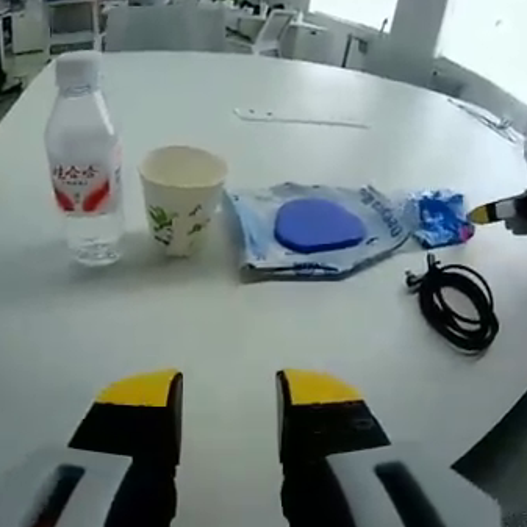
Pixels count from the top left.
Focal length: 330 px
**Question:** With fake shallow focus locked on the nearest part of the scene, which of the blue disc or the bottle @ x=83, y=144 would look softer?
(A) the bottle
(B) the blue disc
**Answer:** B

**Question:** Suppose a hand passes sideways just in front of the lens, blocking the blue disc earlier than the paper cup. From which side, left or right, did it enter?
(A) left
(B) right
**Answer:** B

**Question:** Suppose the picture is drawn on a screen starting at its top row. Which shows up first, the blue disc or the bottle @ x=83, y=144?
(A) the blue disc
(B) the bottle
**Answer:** B

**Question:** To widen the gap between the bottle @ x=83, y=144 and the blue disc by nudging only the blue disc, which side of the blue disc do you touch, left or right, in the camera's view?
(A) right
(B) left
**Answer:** B

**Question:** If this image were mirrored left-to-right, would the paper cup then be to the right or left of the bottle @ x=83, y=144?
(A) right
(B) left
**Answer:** B

